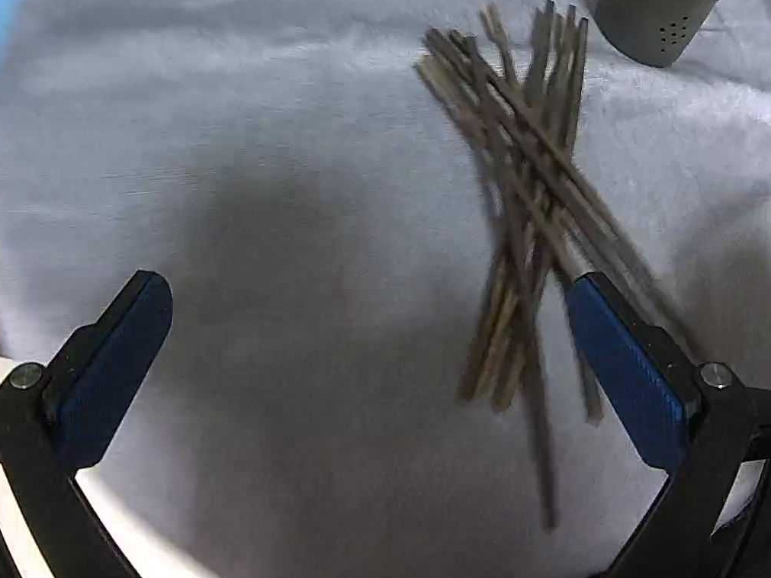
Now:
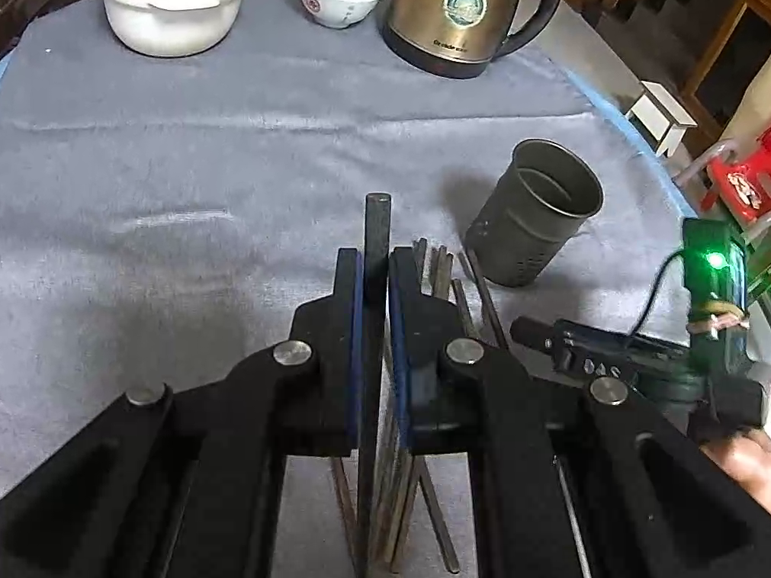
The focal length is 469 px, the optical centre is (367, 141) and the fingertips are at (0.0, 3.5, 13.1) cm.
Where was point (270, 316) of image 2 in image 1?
[376, 74]
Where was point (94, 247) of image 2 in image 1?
[168, 24]
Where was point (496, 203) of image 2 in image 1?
out of view
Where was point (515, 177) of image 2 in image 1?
out of view
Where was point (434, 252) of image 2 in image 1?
[564, 17]
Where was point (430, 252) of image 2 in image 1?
[559, 17]
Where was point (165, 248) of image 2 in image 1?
[250, 16]
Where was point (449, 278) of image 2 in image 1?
[585, 45]
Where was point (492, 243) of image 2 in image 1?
[629, 2]
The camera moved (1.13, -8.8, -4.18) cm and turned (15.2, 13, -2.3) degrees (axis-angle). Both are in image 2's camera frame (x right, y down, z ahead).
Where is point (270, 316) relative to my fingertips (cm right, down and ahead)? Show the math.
Same point in image 1: (376, 74)
Lens distortion: too large to triangulate
Depth by eye ≈ 30.0 cm
Right of the camera ≈ -6.6 cm
Down from the camera ≈ 12.0 cm
Offset = (right, down, depth) - fingertips = (-6.6, 12.0, 30.0) - (0.0, 3.5, 13.1) = (-6.6, 8.5, 16.9) cm
Between the fingers? no
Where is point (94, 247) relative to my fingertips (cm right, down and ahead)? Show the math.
Same point in image 1: (168, 24)
Lens distortion: too large to triangulate
Depth by eye ≈ 29.3 cm
Right of the camera ≈ -19.9 cm
Down from the camera ≈ 7.7 cm
Offset = (right, down, depth) - fingertips = (-19.9, 7.7, 29.3) - (0.0, 3.5, 13.1) = (-19.9, 4.2, 16.2) cm
Between the fingers? no
